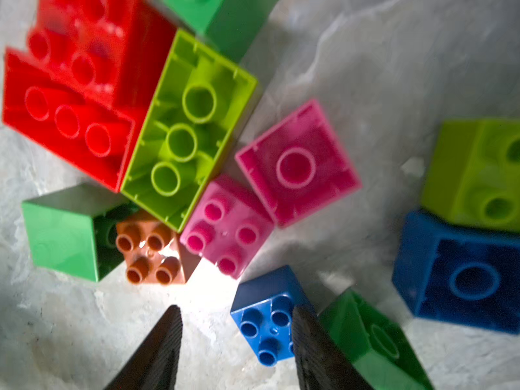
Input: vertical gripper-frame offset to the lime brick at (480, 191)?
Output: Up: 5.7 cm.
Input: Which way should the end effector shift to line up with the lime brick at (480, 191), left or right?
Output: Right.
Input: In 3D, how far are the fingertips from the blue brick at (465, 275)?
Output: 8.9 cm.
Input: How far from the camera would you say the lime brick at (480, 191) is?
Output: 6.9 cm.
